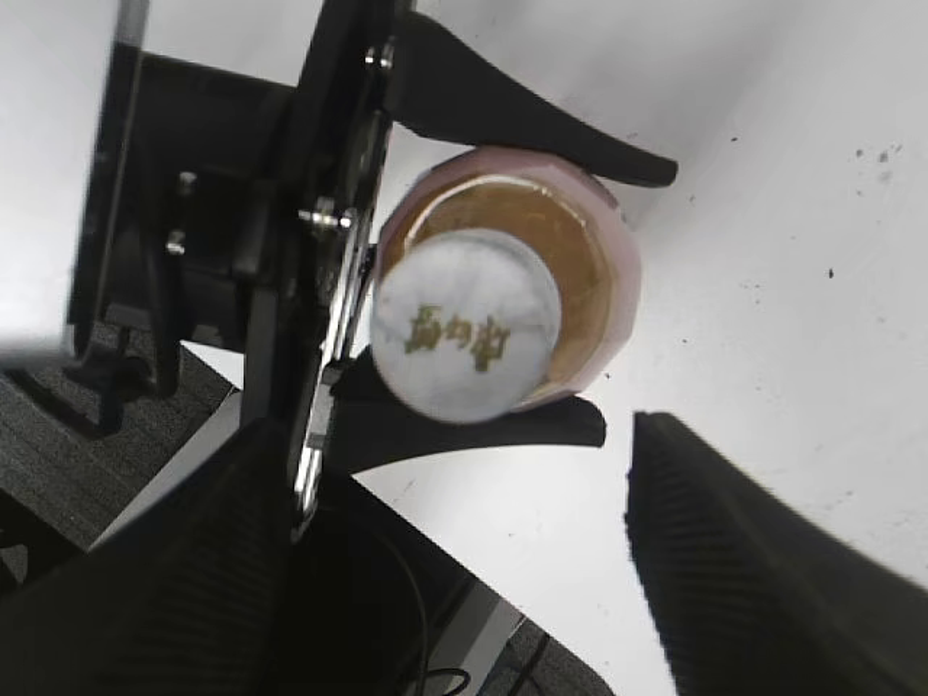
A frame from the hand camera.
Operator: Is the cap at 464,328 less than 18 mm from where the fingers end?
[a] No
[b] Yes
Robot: [a] No
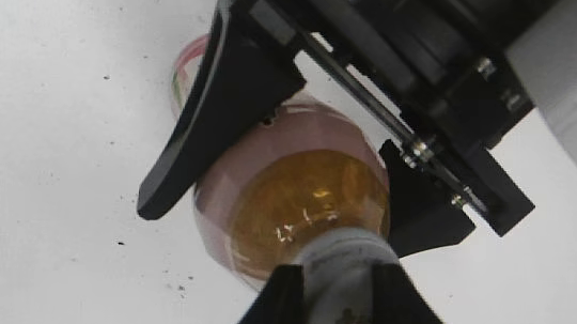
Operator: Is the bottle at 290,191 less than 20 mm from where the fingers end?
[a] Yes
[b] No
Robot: [b] No
